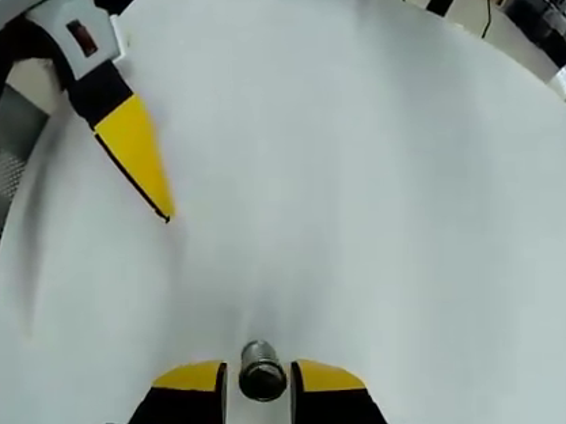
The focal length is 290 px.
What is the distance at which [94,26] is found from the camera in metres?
0.08

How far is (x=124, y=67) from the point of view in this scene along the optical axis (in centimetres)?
19.3

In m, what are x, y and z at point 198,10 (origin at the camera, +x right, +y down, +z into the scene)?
(-0.076, -0.208, 0.231)

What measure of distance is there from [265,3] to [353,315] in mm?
295

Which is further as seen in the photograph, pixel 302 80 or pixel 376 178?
pixel 302 80

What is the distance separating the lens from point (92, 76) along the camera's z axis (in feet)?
0.28

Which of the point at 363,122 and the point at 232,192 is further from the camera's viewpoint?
the point at 363,122

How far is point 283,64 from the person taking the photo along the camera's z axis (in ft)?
0.67

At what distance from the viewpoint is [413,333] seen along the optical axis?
0.472 feet

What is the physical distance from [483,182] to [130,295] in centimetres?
26.2

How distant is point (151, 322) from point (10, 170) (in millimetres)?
177

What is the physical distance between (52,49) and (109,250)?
0.11 meters

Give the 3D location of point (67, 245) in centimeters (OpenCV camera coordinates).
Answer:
(-12.9, 1.7, 13.7)

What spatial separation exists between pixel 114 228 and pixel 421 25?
0.39 metres

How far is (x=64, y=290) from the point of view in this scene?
0.416ft

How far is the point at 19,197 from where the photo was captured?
14.3 cm

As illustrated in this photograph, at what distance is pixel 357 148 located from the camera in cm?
18.3

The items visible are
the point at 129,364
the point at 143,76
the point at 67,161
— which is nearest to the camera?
the point at 129,364

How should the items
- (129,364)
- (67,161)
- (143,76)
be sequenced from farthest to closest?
1. (143,76)
2. (67,161)
3. (129,364)

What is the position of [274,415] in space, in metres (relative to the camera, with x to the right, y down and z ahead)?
(-0.001, 0.102, 0.119)

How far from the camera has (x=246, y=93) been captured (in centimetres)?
18.9

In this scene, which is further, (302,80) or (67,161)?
(302,80)

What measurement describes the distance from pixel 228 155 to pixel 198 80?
2.85 inches
